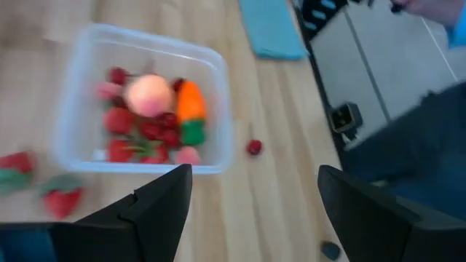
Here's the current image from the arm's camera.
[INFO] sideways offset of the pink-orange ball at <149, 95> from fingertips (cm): left 11.2
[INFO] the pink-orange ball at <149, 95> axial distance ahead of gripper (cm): 18.2
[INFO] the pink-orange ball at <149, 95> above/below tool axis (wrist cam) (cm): up 0.2
